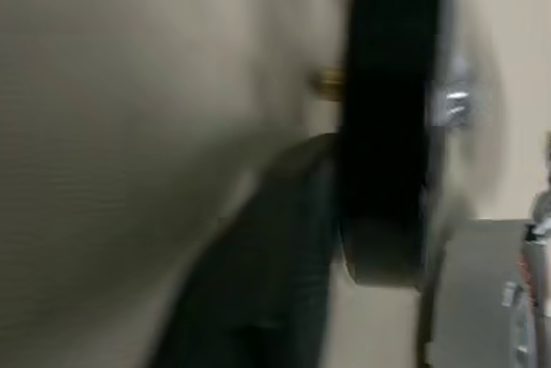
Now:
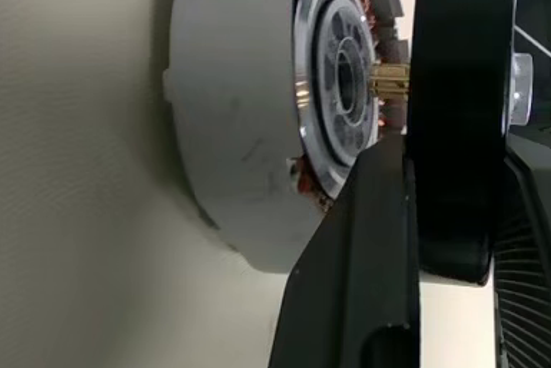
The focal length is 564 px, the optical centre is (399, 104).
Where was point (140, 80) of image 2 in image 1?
[410, 349]
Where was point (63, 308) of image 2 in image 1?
out of view
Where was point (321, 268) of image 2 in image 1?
on the gripper
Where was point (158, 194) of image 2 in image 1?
out of view
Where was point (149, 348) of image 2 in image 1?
out of view
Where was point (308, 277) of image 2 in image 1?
on the gripper
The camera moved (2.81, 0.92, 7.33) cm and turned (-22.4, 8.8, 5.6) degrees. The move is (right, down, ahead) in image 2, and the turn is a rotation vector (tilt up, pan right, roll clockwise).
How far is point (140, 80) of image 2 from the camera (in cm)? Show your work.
Match in image 1: (410, 349)
Lens distortion: small
With the camera's turn undone = (410, 349) rotated by (22.4, -8.8, -5.6) degrees = (336, 117)
Disparity in x = 336 - 140 = 196 px
Pixels from centre = 336 - 399 = -63 px
Depth = (focal length * move right - pixels from centre * move ahead) / disparity = (564 * 2.81 - (-63) * 7.33) / 196 = (1584.84 - (-461.79)) / 196 = 2046.63 / 196 = 10.4 cm
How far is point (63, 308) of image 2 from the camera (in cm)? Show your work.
Match in image 1: out of view, so can't triangulate
Depth ≈ 8.2 cm
